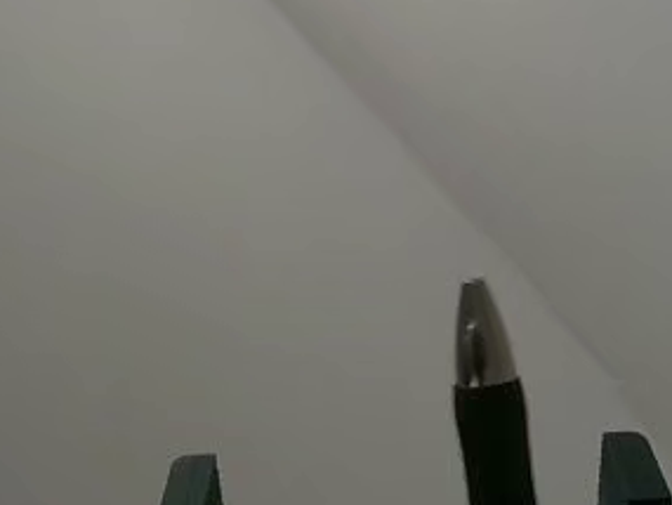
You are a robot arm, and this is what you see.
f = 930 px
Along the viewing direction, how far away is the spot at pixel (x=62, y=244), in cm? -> 80.5 centimetres
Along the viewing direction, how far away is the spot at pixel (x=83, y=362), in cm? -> 78.3 centimetres
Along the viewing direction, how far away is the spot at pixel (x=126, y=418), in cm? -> 77.7 centimetres
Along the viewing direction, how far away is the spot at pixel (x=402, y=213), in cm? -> 84.0 centimetres
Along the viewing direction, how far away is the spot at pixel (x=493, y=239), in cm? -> 81.5 centimetres
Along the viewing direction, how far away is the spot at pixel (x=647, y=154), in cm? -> 50.5 centimetres
